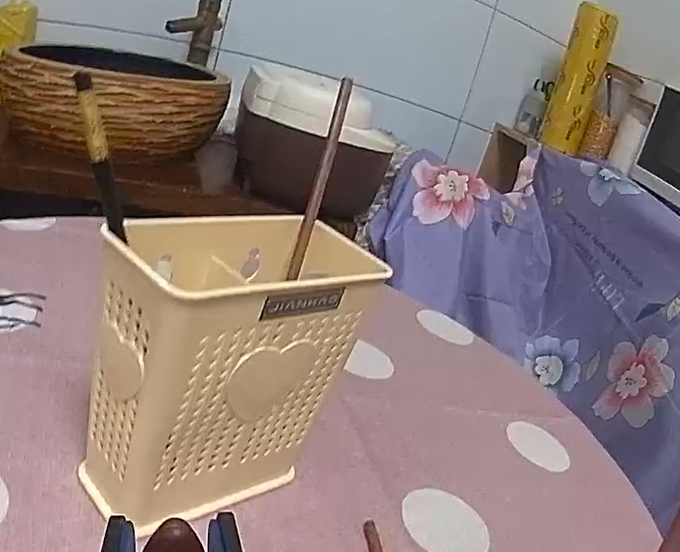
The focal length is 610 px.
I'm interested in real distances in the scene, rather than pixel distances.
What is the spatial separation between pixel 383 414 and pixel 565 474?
0.618 feet

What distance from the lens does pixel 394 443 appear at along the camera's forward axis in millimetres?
459

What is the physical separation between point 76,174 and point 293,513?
0.617 meters

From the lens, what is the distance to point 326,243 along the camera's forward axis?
1.167 ft

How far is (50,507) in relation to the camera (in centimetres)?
28.3

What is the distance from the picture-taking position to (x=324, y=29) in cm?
125.6

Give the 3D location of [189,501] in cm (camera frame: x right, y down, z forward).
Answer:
(-8.0, 12.4, 31.1)

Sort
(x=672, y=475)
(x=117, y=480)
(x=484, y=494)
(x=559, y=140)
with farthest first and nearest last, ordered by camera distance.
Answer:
1. (x=559, y=140)
2. (x=672, y=475)
3. (x=484, y=494)
4. (x=117, y=480)

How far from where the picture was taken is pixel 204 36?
1.110 meters

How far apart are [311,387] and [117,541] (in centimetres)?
24.1

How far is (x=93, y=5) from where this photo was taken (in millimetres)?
1077

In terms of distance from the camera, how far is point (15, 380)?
0.363m

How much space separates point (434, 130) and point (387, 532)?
1.208m

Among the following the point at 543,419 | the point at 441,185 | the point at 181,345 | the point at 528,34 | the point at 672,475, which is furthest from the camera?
the point at 528,34

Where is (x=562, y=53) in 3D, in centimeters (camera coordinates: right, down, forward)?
(60.6, -58.2, 144.2)

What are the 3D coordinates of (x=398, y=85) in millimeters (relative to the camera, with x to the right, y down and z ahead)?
(152, -439, 1363)

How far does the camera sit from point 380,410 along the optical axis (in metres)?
0.493

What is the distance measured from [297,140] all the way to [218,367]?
62.1 cm

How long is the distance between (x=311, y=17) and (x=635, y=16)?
2.642ft

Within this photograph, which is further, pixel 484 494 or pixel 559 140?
pixel 559 140

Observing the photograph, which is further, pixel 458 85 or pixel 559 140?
pixel 458 85

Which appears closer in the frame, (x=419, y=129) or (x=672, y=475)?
(x=672, y=475)

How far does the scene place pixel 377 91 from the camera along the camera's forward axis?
1357 mm
